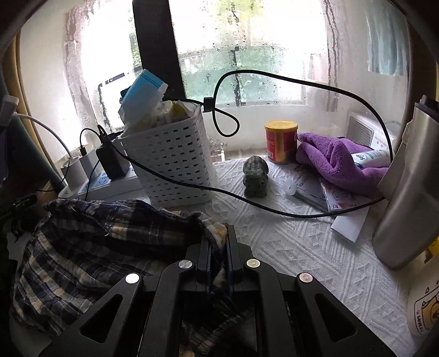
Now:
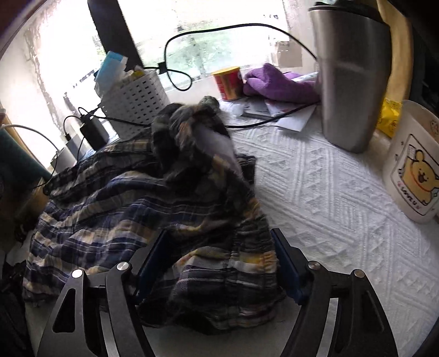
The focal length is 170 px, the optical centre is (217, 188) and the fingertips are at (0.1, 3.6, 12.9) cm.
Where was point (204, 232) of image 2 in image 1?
out of view
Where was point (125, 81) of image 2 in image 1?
[160, 119]
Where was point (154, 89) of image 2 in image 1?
[197, 139]
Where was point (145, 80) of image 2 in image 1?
[187, 126]
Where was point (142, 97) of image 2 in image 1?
[179, 148]
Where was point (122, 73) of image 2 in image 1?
[158, 104]
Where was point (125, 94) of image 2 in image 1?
[157, 137]
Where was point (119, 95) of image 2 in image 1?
[148, 136]
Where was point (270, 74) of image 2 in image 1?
[342, 160]
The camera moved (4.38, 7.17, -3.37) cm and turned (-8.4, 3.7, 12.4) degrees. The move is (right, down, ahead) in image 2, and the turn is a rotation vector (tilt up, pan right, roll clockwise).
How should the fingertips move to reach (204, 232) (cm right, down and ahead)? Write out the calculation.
Same point in image 1: out of view, so can't triangulate
Estimated depth ≈ 10.6 cm
Right of the camera = (x − centre x) × depth / focal length = (204 − 217) × 10.6 / 170 = -0.8 cm
Down from the camera = (y − centre y) × depth / focal length = (232 − 188) × 10.6 / 170 = 2.7 cm
From the fingertips = (right, down, depth) − fingertips = (-0.8, 2.7, 10.6) − (0.1, 3.6, 12.9) = (-0.9, -0.9, -2.3) cm
Between the fingers? maybe
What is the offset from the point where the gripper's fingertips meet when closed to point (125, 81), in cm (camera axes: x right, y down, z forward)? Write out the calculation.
Same point in image 1: (160, 119)
Lens distortion: too large to triangulate
Estimated depth ≈ 17.7 cm
Right of the camera ≈ -13.0 cm
Down from the camera ≈ -15.1 cm
From the fingertips = (right, down, depth) − fingertips = (-13.0, -15.1, 17.7) − (0.1, 3.6, 12.9) = (-13.1, -18.7, 4.8) cm
Between the fingers? no
